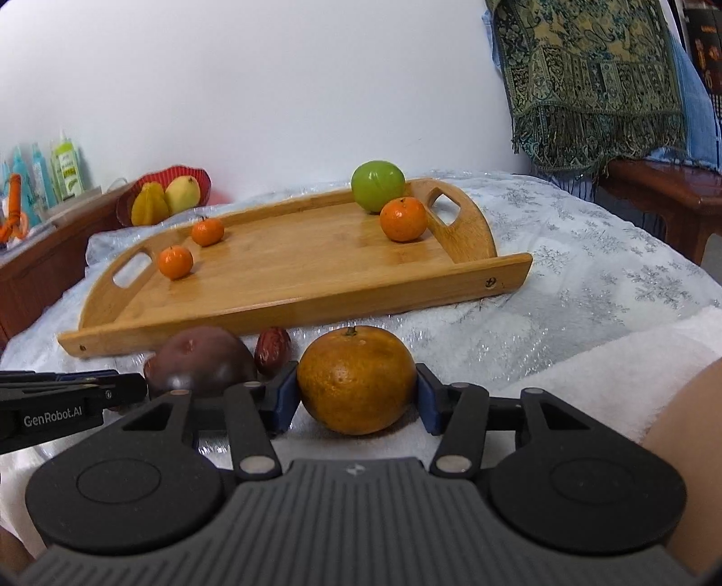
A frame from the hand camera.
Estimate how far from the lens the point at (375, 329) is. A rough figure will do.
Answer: ~13 centimetres.
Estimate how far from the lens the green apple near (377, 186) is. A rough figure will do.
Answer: ~34 centimetres.
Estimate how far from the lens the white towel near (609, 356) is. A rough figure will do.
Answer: ~13 centimetres.
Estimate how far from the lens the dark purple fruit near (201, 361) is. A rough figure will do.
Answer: ~15 centimetres.
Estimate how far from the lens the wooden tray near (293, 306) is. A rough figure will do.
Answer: ~20 centimetres.
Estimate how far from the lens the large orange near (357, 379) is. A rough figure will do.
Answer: ~11 centimetres.
